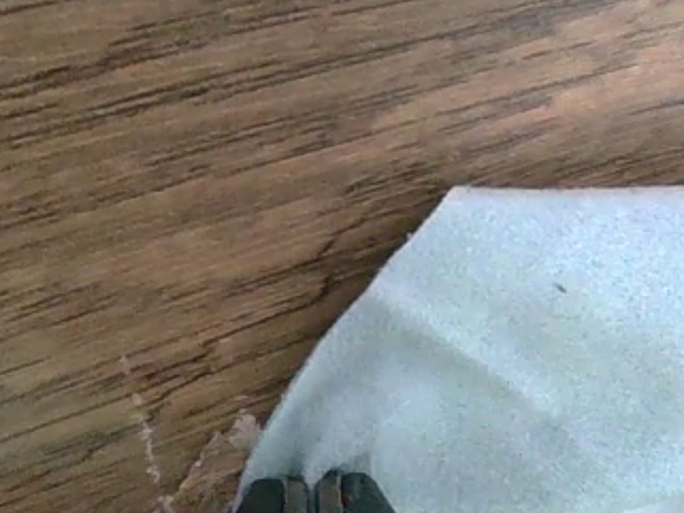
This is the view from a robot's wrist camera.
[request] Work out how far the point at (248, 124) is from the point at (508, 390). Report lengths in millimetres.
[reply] 40 millimetres
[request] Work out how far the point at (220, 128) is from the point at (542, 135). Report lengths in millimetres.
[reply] 35 millimetres
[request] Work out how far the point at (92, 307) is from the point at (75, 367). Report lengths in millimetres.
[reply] 6 millimetres
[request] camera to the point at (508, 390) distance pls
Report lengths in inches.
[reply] 3.5 inches
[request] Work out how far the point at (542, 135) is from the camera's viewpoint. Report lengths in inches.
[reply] 3.4 inches
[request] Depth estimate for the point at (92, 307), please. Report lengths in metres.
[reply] 0.072 metres
